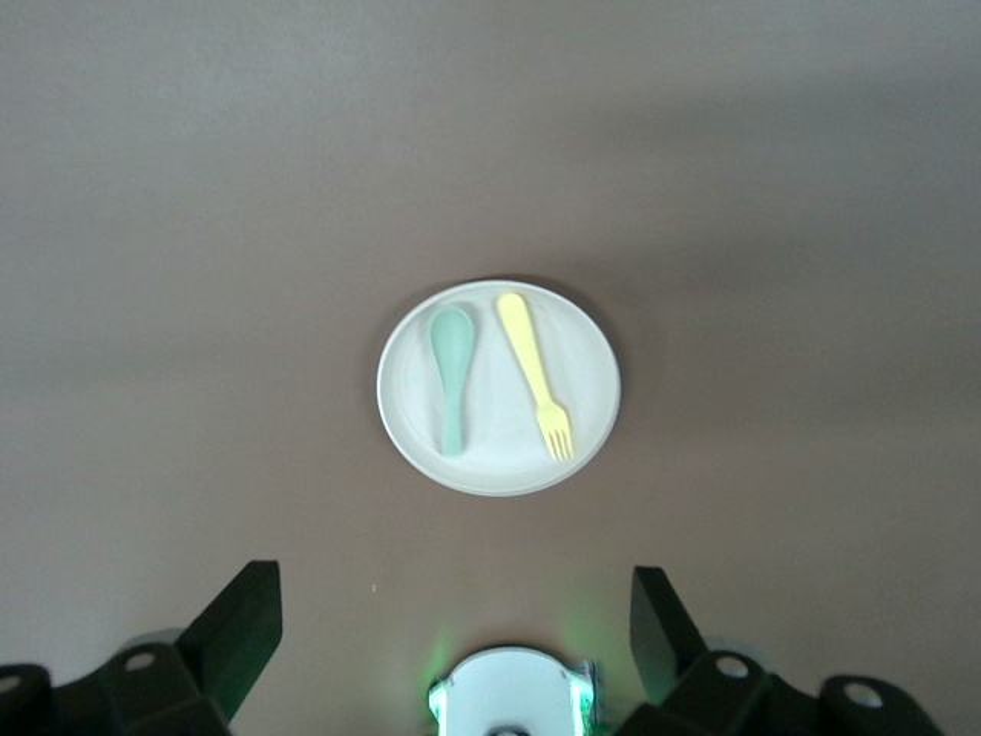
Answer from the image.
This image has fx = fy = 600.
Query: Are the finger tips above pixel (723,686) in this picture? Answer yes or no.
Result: Yes.
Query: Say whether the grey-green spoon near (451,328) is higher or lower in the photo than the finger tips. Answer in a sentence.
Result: In the photo, the grey-green spoon near (451,328) appears higher than the finger tips.
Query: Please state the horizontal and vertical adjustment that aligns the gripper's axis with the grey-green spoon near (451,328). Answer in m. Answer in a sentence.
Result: Aligning the claw with the grey-green spoon near (451,328) in the gripper's own frame takes 0.026 m left and 0.071 m up.
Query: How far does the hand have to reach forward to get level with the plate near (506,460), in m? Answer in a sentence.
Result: In the gripper's forward direction, the gap from the tips to the plate near (506,460) measures 0.376 m.
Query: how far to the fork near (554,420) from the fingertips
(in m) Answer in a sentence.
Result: The Euclidean distance from the gripper fingertips to the fork is 0.362 m.
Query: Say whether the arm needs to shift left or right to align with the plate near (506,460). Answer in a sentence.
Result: Relative to the end effector, the plate near (506,460) falls on the right.
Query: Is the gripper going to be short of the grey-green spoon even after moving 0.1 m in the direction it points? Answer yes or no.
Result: yes
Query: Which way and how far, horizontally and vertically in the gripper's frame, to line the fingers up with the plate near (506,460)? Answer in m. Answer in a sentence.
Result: To line the gripper up with the plate near (506,460) in its own frame, it should move 0.020 m right and 0.049 m down.
